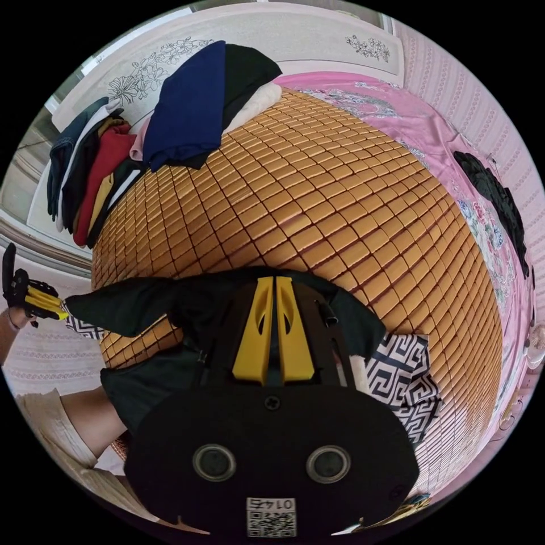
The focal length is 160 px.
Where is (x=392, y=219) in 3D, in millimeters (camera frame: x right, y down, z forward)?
(203, -100, 214)

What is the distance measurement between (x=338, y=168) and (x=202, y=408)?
0.36 m

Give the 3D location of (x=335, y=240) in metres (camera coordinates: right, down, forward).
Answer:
(0.091, -0.055, 0.219)

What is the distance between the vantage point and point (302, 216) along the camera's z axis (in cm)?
23.4

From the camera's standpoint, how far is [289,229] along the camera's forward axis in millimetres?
232

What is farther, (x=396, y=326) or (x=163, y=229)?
(x=163, y=229)

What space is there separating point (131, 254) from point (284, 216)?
350 millimetres

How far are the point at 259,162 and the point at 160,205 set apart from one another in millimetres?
242

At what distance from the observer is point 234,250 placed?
0.24m

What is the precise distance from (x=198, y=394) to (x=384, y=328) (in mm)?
224

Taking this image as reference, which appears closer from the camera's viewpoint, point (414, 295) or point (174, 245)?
point (414, 295)

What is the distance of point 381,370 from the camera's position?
17.1 centimetres

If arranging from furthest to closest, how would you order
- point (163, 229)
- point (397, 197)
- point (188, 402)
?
point (163, 229)
point (397, 197)
point (188, 402)

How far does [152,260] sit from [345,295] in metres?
0.34

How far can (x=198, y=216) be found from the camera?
26.3 cm

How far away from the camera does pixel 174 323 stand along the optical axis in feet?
0.72

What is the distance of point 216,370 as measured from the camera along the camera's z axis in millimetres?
58

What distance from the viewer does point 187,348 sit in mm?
208

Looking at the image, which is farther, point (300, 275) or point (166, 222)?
point (166, 222)

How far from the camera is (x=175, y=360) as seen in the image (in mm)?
206

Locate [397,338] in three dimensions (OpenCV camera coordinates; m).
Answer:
(0.176, 0.086, 0.176)

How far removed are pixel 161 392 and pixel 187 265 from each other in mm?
235

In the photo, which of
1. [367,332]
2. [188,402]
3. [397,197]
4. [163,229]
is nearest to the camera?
[188,402]
